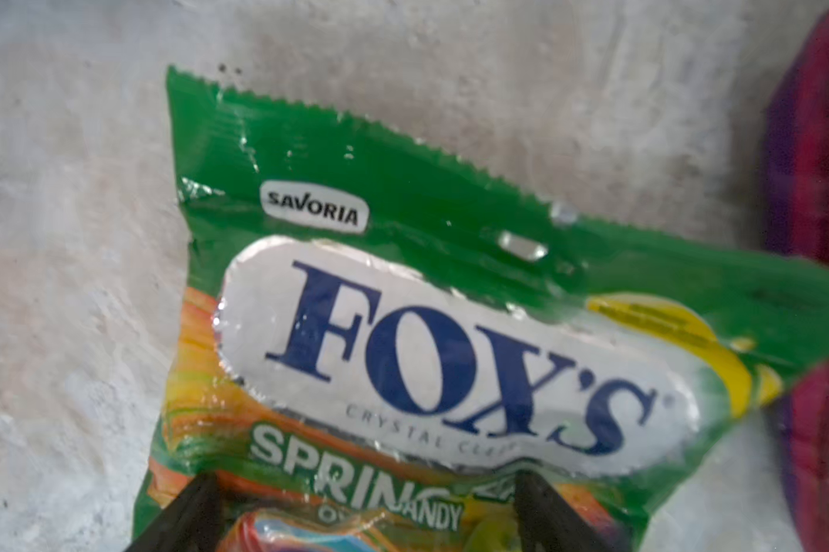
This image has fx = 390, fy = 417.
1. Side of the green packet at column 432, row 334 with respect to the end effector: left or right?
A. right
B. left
A
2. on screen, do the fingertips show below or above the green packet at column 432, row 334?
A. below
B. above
A
